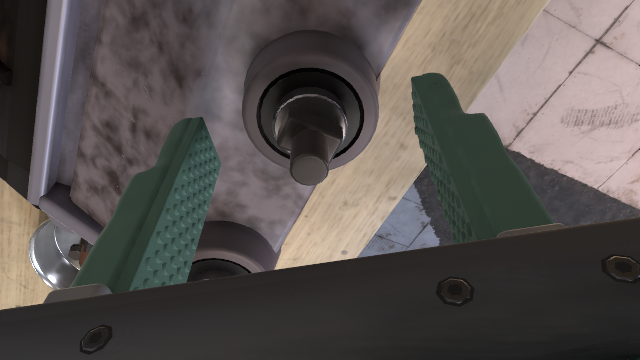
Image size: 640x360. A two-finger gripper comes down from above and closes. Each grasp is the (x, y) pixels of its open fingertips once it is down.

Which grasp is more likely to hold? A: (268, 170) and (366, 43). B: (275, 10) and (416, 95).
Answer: A

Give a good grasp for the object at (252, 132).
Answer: [[223, 73], [389, 152]]

